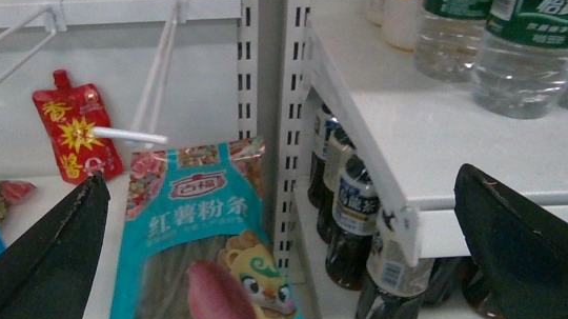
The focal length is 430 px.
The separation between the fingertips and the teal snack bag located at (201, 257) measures 393 millimeters.
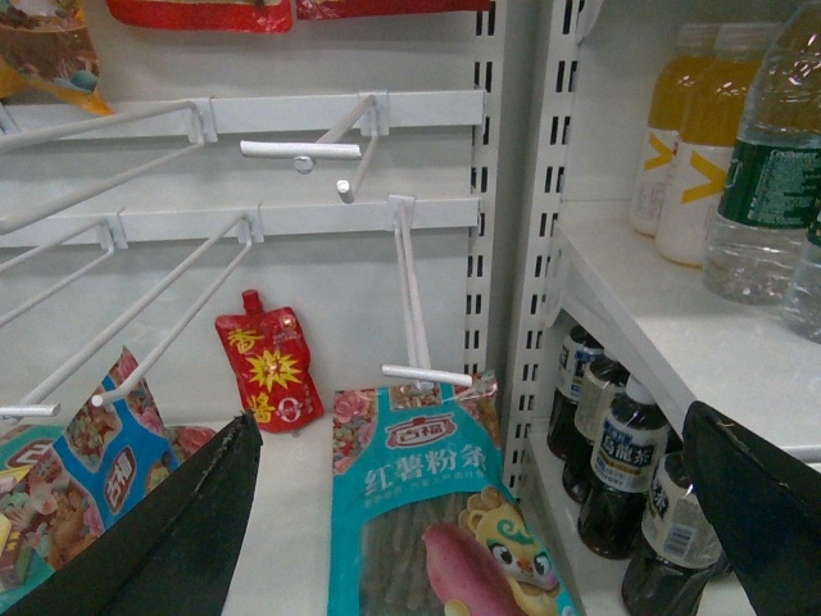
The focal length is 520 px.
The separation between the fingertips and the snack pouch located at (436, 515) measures 391 millimeters.
